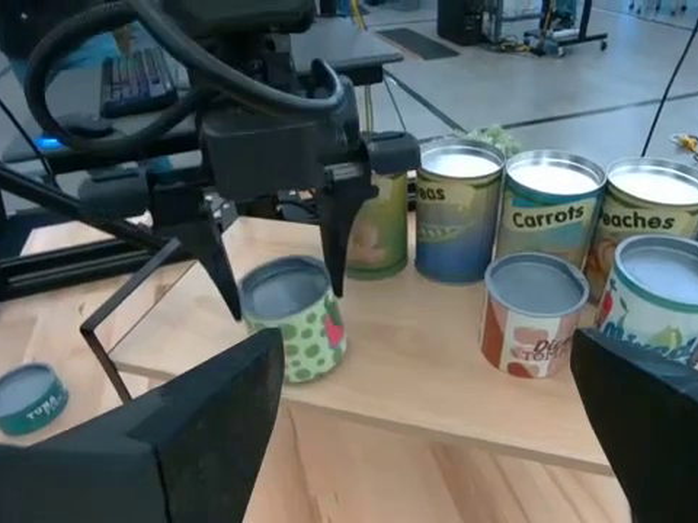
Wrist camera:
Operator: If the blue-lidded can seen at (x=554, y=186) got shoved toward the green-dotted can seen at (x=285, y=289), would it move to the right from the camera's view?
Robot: No.
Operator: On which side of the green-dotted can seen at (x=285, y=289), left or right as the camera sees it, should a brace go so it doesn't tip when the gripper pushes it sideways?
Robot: Left.
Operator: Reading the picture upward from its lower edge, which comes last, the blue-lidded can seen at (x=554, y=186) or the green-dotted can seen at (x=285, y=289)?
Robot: The blue-lidded can.
